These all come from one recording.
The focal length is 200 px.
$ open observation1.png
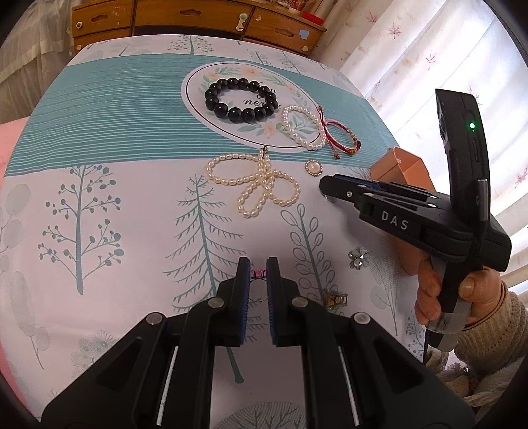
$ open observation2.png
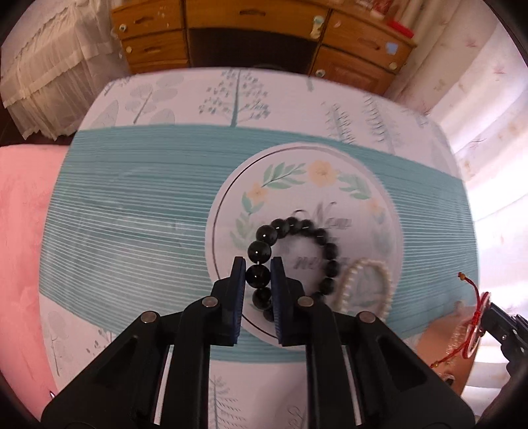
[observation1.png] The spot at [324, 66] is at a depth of 0.43 m.
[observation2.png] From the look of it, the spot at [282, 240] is 0.17 m from the camera.
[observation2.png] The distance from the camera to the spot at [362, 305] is 0.15 m.
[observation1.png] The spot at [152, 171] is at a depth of 0.15 m.
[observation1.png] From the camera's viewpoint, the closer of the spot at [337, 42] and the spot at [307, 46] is the spot at [337, 42].
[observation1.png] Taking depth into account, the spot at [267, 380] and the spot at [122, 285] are 0.12 m apart.
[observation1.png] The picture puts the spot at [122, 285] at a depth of 0.11 m.
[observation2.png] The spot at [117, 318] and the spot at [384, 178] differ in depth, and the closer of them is the spot at [117, 318].
